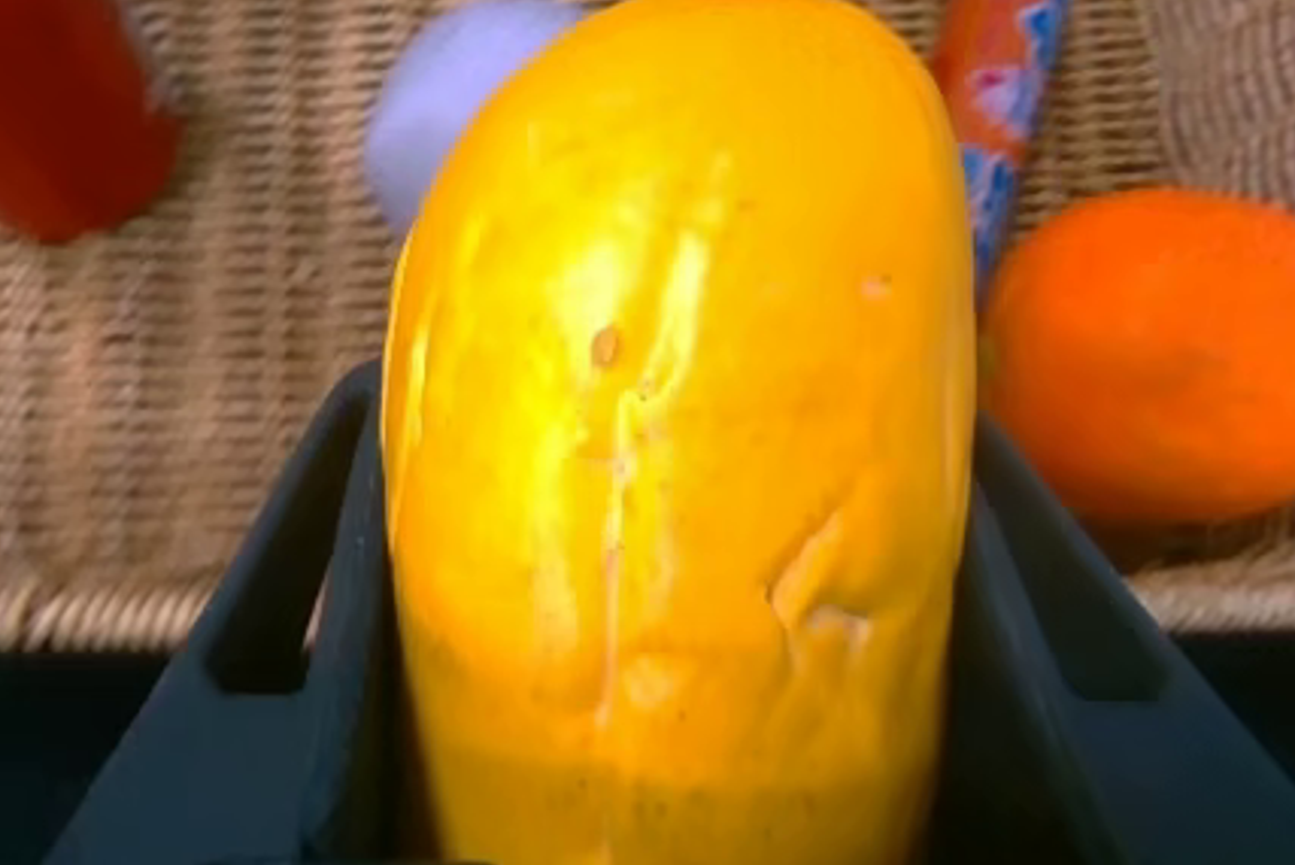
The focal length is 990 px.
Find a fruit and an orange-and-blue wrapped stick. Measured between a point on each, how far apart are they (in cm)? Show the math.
Fruit: at (665, 453), depth ≈ 8.2 cm
Orange-and-blue wrapped stick: at (1008, 44), depth ≈ 23.7 cm
Difference across the image ≈ 13.7 cm
Depth difference = 23.7 - 8.2 = 15.5 cm
Total distance = √(difference across the image² + depth difference²) = √(13.7² + 15.5²) = 20.7 cm
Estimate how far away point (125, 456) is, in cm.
22.3
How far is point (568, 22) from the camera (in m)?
0.20
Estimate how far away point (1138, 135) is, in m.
0.27
